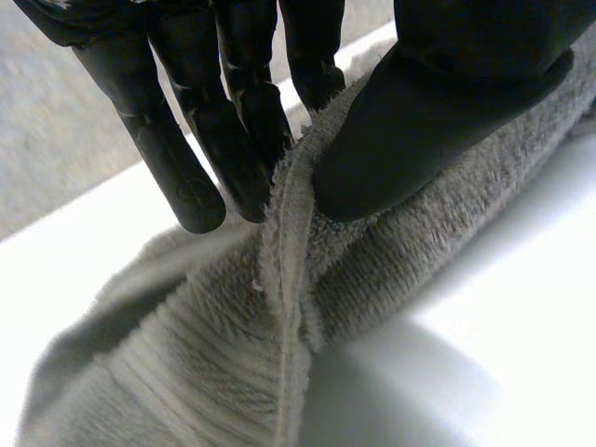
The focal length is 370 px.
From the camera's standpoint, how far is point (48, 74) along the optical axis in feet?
1.713

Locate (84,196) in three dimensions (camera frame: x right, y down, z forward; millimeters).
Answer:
(-336, -48, 569)

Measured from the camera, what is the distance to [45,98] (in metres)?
0.526

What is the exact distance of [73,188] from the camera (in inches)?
22.62

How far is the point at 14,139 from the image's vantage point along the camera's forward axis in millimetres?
520

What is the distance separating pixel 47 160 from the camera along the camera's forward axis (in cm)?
54.7

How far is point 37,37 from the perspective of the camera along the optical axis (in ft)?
1.659

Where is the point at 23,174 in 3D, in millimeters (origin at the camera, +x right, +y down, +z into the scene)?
(-407, -77, 536)

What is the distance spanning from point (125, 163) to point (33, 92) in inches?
6.04

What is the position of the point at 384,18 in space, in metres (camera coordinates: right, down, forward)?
(0.194, -0.475, 0.826)

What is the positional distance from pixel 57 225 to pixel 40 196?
97 mm

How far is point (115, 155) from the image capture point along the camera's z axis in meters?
0.596

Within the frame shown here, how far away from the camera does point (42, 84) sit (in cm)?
52.1

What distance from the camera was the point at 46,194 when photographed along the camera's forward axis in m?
0.557
